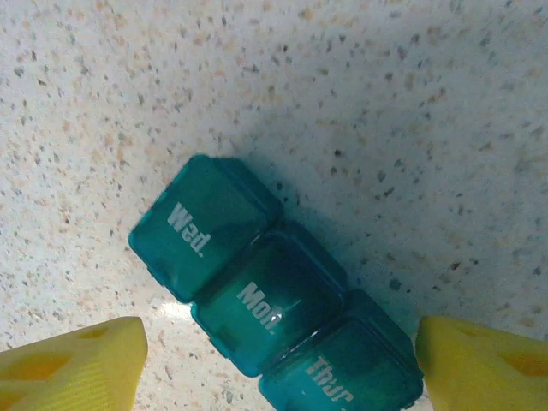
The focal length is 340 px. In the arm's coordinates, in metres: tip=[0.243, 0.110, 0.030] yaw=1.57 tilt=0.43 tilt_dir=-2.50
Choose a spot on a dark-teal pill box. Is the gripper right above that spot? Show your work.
Dark-teal pill box: at (257, 282)
Going straight down, the gripper lands at: (280, 333)
Offset right in the picture ≈ -0.005 m
Offset up in the picture ≈ 0.015 m
Picture right, in the arm's axes = (cos(yaw), sin(yaw)) = (cos(1.57), sin(1.57)) = (0.001, 1.000)
Picture up, in the arm's axes = (-sin(yaw), cos(yaw)) = (-1.000, 0.001)
Move = offset right × picture right + offset up × picture up = -0.005 × (0.001, 1.000) + 0.015 × (-1.000, 0.001) = (-0.015, -0.005) m
Target = tip + move = (0.243, 0.110) + (-0.015, -0.005) = (0.228, 0.105) m
Length of the move = √((-0.015)² + (-0.005)²) = 0.016 m
Lined up (within 0.02 m)? 0.016 < 0.02, so yes
